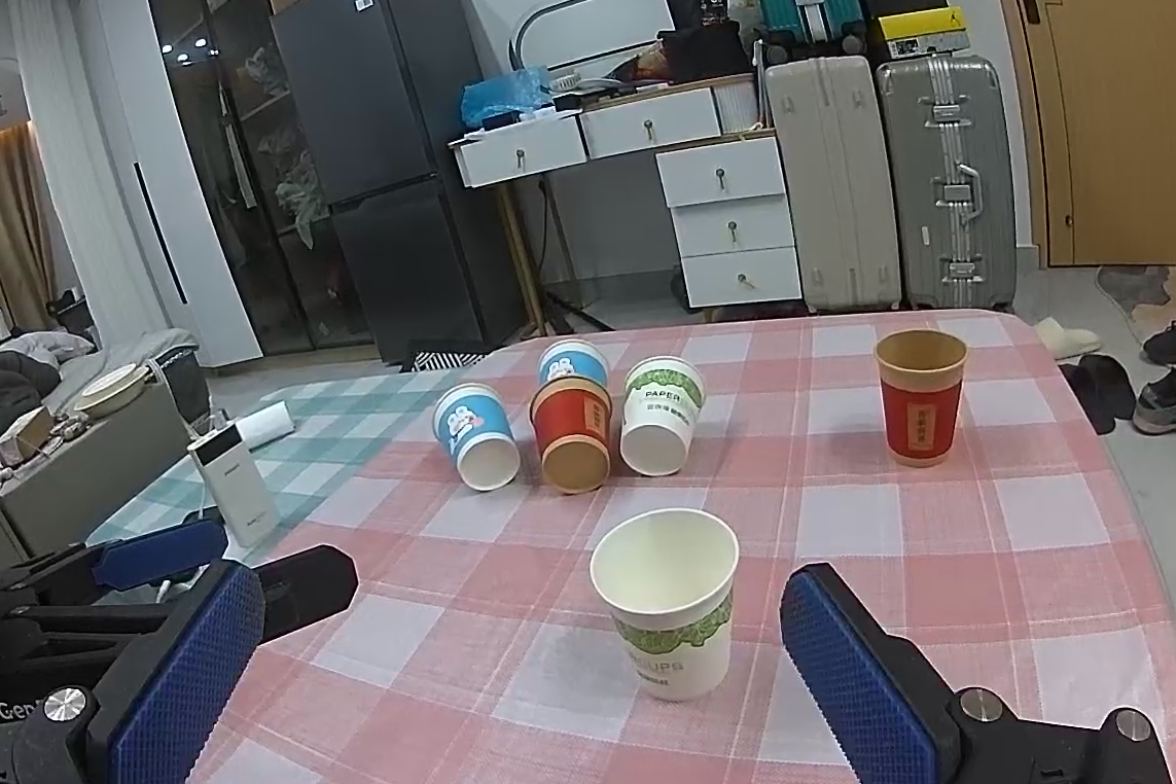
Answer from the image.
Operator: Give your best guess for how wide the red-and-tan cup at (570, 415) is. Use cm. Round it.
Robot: 6 cm
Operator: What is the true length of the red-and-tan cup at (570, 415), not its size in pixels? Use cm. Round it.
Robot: 10 cm
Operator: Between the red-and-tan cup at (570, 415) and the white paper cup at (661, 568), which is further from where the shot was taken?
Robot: the red-and-tan cup
